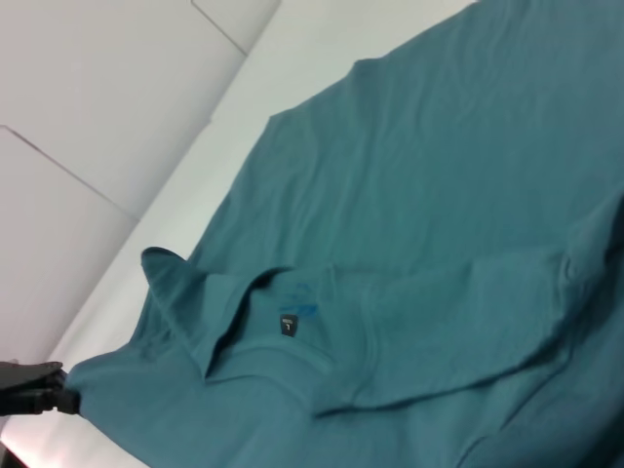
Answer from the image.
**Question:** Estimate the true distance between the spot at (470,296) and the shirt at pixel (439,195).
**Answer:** 96 millimeters

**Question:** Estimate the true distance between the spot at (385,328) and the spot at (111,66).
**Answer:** 850 millimeters

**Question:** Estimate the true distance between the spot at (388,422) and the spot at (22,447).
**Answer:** 597 millimeters

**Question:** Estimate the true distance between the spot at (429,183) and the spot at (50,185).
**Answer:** 755 millimeters

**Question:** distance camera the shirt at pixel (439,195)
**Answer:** 385 millimeters

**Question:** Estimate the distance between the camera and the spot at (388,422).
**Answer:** 300 millimeters

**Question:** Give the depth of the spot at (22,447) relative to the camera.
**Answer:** 721 millimeters

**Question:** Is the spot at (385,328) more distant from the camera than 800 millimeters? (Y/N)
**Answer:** N

